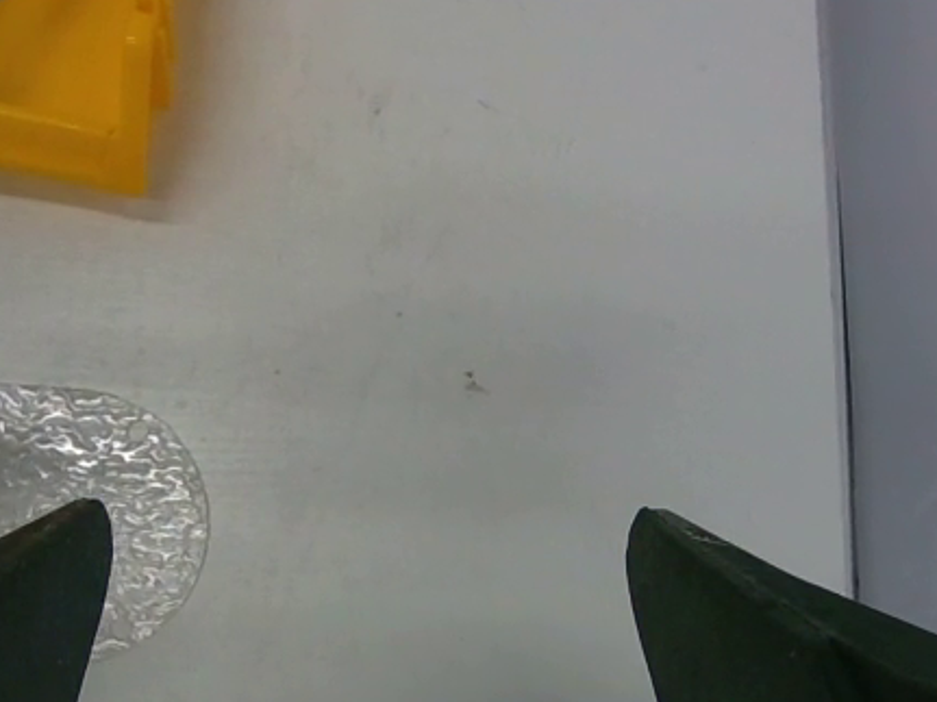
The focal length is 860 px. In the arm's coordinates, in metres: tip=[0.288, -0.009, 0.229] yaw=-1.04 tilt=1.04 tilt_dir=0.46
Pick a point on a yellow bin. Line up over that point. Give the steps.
Yellow bin: pixel (61, 72)
Going straight down, the gripper lands at: (316, 549)
Gap right in the image ≈ -0.121 m
Gap up in the image ≈ 0.217 m
Image right, in the arm's axes = (cos(yaw), sin(yaw)) = (cos(-1.04), sin(-1.04)) = (0.506, -0.862)
Image up, in the arm's axes = (-sin(yaw), cos(yaw)) = (0.862, 0.506)
Move = gap right × image right + gap up × image up = -0.121 × (0.506, -0.862) + 0.217 × (0.862, 0.506) = (0.126, 0.214) m
Goal = tip + move = (0.288, -0.009) + (0.126, 0.214) = (0.414, 0.205) m
Distance to move = √(0.126² + 0.214²) = 0.248 m
Lined up to begin with (within 0.02 m)? 0.248 ≥ 0.02, so no
